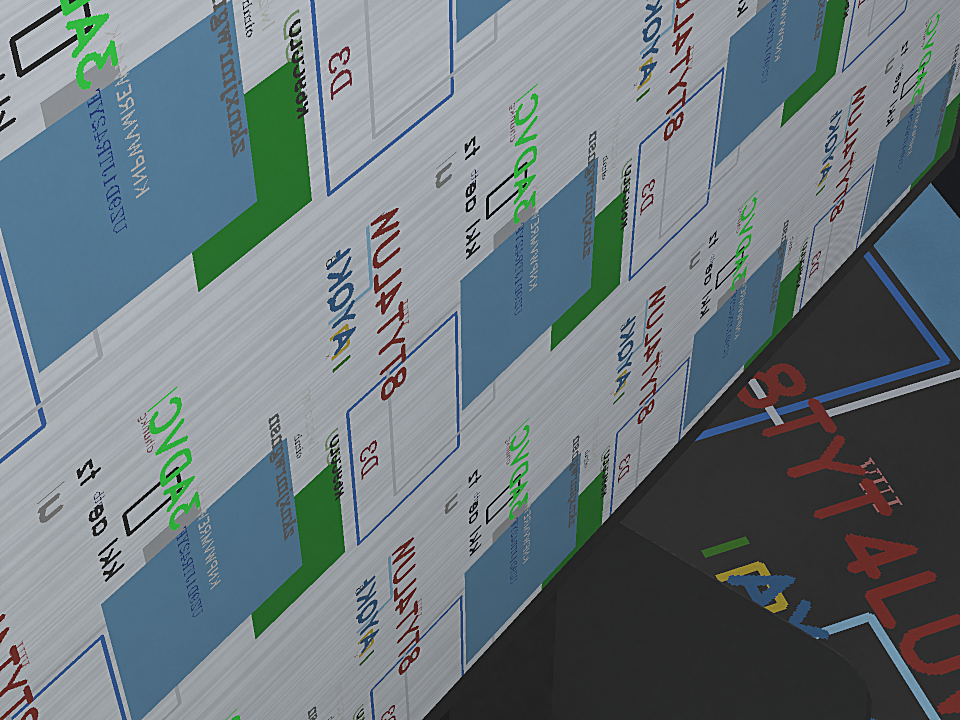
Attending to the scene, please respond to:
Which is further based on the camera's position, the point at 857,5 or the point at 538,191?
the point at 857,5

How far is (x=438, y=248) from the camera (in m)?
0.397

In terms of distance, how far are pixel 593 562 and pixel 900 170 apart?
180mm

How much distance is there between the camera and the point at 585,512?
0.547 m

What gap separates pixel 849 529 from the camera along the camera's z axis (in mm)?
706

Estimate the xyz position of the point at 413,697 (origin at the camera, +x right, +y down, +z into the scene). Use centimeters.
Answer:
(-1.8, 9.2, 50.5)

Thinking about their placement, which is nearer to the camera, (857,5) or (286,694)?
(286,694)

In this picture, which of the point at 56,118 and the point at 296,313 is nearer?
the point at 56,118

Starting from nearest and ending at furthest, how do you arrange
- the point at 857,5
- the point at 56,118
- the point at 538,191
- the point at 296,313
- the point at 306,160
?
1. the point at 56,118
2. the point at 306,160
3. the point at 296,313
4. the point at 538,191
5. the point at 857,5

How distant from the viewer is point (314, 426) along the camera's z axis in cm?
38.9

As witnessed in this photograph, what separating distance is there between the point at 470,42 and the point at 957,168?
6.345 ft

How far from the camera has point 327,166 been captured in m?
0.346

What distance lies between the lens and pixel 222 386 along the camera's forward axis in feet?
1.156

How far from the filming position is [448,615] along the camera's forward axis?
0.498 metres

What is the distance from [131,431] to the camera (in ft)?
1.098

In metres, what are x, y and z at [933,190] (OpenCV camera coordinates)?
(0.204, -0.076, 0.834)

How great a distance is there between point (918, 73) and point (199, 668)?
0.336 m

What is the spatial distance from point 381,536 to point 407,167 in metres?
0.107

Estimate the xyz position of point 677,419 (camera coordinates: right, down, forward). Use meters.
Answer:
(0.061, 0.019, 0.576)

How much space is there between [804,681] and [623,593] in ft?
0.236

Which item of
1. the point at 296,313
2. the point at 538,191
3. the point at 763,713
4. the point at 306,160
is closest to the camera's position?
the point at 306,160

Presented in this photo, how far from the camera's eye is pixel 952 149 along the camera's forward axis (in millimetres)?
687

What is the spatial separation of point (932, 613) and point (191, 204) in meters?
0.438
